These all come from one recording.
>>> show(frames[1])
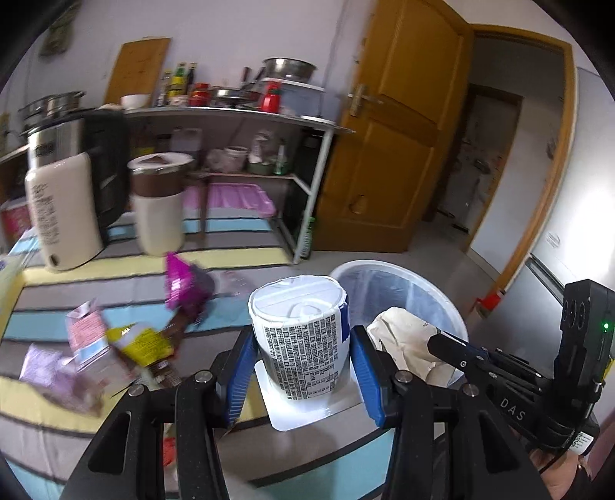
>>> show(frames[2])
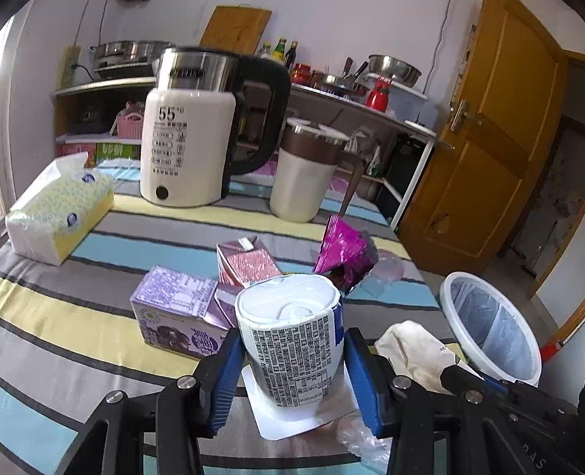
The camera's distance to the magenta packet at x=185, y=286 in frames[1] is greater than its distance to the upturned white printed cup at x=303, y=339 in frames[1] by 109 millimetres.
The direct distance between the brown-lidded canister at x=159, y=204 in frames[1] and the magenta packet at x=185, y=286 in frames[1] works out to 132 millimetres.
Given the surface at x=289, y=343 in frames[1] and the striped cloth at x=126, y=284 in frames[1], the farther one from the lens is the striped cloth at x=126, y=284 in frames[1].
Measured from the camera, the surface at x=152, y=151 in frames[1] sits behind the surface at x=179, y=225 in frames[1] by 580 millimetres.
